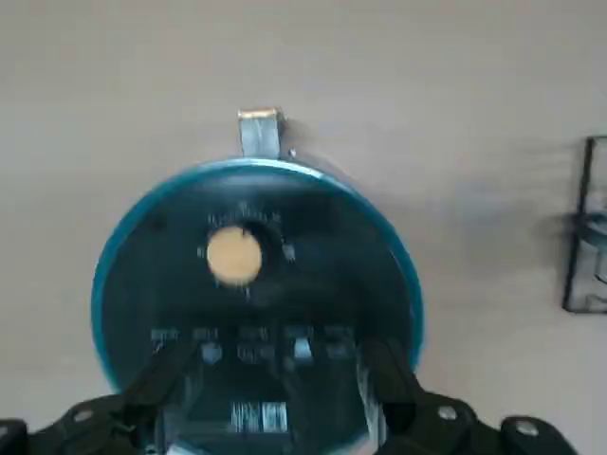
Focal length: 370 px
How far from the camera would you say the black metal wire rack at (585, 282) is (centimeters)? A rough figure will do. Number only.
47
